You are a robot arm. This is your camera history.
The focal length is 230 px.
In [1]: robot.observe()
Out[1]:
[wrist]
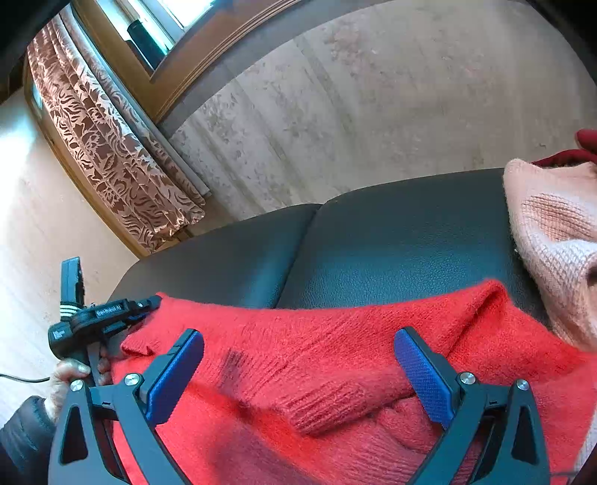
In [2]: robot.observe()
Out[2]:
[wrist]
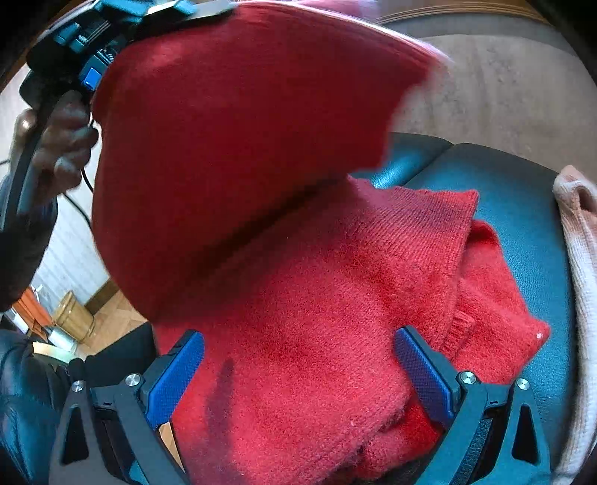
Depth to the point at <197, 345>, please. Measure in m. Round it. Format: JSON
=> {"result_m": 0.11}
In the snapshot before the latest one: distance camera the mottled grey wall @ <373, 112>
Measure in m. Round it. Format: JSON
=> {"result_m": 0.35}
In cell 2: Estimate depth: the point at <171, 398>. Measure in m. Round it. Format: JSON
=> {"result_m": 0.07}
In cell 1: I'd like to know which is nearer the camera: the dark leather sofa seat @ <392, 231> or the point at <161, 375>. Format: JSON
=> {"result": "point at <161, 375>"}
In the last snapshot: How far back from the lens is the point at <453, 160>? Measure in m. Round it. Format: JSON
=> {"result_m": 0.26}
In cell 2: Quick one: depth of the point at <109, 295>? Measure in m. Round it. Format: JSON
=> {"result_m": 1.61}
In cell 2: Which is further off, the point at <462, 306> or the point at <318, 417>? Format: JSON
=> {"result": "point at <462, 306>"}
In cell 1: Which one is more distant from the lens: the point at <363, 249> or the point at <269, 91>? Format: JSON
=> {"result": "point at <269, 91>"}
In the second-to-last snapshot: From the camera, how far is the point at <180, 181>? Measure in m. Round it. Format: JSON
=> {"result_m": 0.51}
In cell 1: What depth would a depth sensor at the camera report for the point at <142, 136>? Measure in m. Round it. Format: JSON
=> {"result_m": 0.40}
